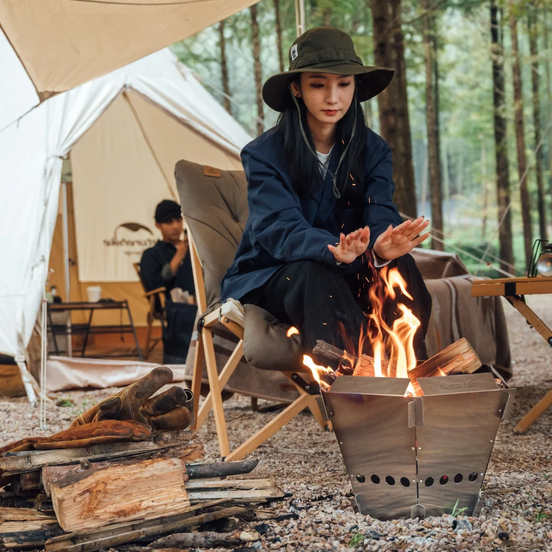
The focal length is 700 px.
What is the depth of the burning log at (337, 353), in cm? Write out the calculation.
Edge pixels: (315, 345), (356, 362)
True size ≈ 11.5 cm
Size in pixels = √((356 − 315)² + (362 − 345)²) = 44 px
Distance = focal length × true size / size in pixels = 700 × 11.5 / 44 = 183.0 cm
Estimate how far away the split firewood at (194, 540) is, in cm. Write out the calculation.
Edge pixels: (154, 541), (240, 541)
True size ≈ 18.9 cm
Size in pixels = 240 − 154 = 86 px
Distance = focal length × true size / size in pixels = 700 × 18.9 / 86 = 153.8 cm
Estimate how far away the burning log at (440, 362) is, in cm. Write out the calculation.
Edge pixels: (413, 387), (474, 350)
True size ≈ 17.7 cm
Size in pixels = √((474 − 413)² + (387 − 350)²) = 71 px
Distance = focal length × true size / size in pixels = 700 × 17.7 / 71 = 174.5 cm
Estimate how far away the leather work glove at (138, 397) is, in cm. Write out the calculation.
Edge pixels: (73, 420), (190, 422)
True size ≈ 32.2 cm
Size in pixels = √((190 − 73)² + (422 − 420)²) = 117 px
Distance = focal length × true size / size in pixels = 700 × 32.2 / 117 = 192.6 cm
